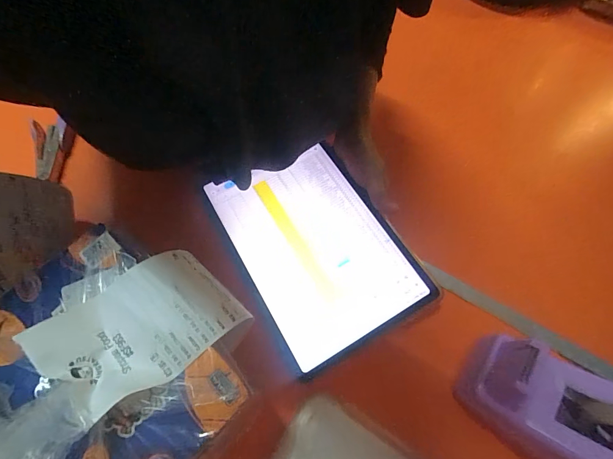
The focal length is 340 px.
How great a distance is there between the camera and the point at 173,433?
21.0 centimetres

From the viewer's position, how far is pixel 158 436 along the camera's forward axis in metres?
0.209

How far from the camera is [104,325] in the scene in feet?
0.750

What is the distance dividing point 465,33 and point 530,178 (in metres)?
0.455

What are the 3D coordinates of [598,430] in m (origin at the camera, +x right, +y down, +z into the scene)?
(0.208, 0.144, 0.246)

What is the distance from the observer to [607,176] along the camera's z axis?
713 millimetres

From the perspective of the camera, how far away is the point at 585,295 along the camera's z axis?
2.044 ft

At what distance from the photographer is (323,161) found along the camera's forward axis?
41.1cm

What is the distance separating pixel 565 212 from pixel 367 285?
65.4 centimetres

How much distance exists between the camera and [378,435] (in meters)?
0.292

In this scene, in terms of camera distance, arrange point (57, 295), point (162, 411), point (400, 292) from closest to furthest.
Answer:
point (162, 411), point (57, 295), point (400, 292)

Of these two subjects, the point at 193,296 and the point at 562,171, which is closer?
the point at 193,296

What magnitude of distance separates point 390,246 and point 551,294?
0.530m

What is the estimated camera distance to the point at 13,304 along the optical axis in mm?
240

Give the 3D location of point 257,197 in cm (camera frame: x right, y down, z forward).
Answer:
(-5.6, -3.7, 39.5)

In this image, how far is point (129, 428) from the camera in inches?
8.26

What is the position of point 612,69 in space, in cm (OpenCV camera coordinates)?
(73.3, -38.3, 82.4)

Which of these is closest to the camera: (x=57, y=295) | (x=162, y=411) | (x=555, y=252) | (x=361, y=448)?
(x=162, y=411)

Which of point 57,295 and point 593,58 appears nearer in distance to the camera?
point 57,295

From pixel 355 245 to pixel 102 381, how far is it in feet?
0.815

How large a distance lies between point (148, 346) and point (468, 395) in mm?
266

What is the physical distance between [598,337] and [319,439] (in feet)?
1.783

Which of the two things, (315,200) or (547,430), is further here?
(315,200)
